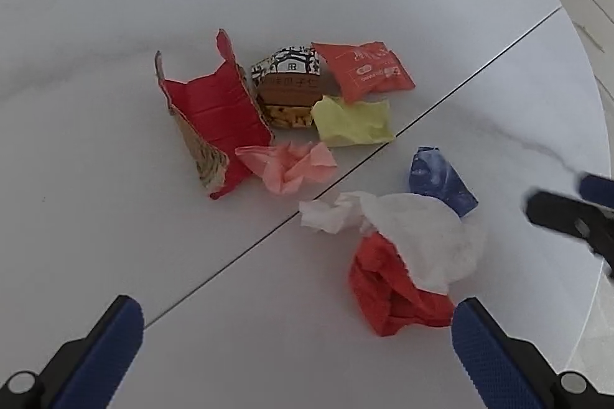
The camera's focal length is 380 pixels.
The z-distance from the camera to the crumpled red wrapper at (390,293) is 0.213 m.
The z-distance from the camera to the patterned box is 0.251 m.
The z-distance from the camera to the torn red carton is 0.227 m.
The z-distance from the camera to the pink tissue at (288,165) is 0.236 m.
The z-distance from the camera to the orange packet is 0.263 m.
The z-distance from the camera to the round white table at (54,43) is 0.267 m.
